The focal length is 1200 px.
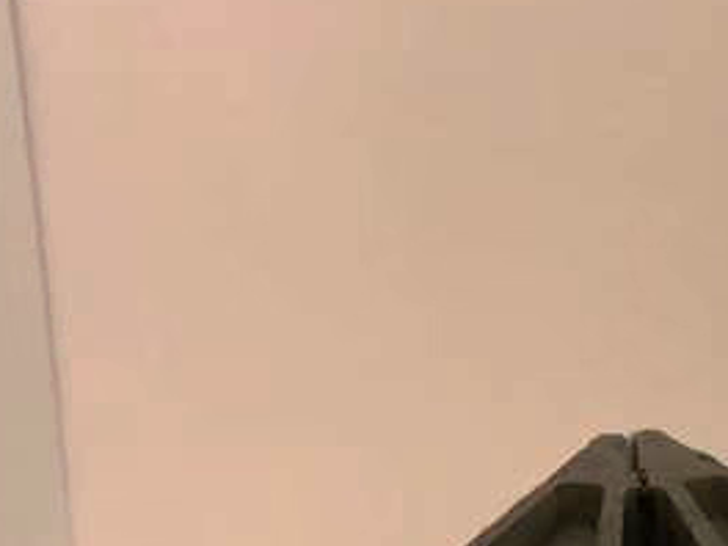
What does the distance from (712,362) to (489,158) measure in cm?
15.1

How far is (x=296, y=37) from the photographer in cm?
57.1

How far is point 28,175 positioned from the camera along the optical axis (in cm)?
61.4

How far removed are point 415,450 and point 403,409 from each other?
0.080 feet

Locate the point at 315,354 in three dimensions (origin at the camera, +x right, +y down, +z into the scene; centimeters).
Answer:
(-2.1, 4.2, 62.1)

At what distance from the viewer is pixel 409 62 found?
56.5cm

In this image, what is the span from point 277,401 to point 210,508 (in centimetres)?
7.6

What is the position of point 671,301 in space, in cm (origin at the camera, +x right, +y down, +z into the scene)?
(15.2, 1.4, 57.2)

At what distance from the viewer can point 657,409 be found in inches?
23.47

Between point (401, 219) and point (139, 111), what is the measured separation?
5.29 inches

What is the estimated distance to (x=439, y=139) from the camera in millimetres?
574

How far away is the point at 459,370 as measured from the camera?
0.610m

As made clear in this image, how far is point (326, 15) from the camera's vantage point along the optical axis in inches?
22.26

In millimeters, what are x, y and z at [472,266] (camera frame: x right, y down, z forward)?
(56, -3, 591)

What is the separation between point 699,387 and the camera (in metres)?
0.584

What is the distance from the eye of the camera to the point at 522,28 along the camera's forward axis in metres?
0.550

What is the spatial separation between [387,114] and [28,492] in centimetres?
26.4
